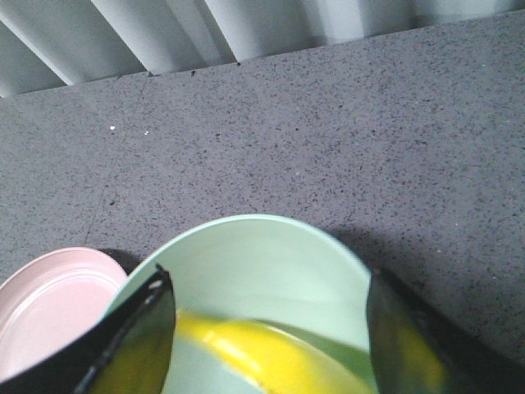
Select right or left: where is the pink plate at pixel (57, 295) relative to the gripper jaws in the photo?
1. left 2. right
1. left
So if the arm pushes the gripper 8 cm forward, do the fingertips end up past the green bowl at pixel (274, 270) or not?
1. No 2. Yes
1. No
In the photo, does the green bowl at pixel (274, 270) lie right or left of the pink plate at pixel (57, 295)?
1. left 2. right
2. right
